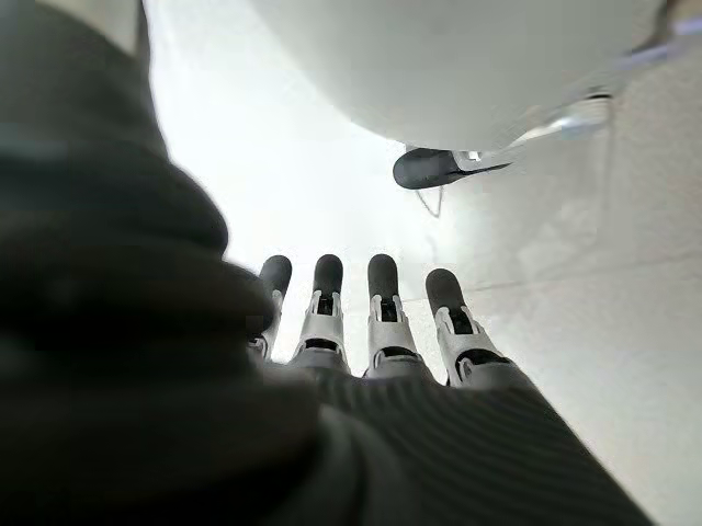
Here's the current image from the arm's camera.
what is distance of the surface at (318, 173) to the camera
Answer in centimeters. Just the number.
58.3
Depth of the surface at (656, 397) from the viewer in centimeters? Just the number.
52.7
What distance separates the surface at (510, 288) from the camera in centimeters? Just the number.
54.3
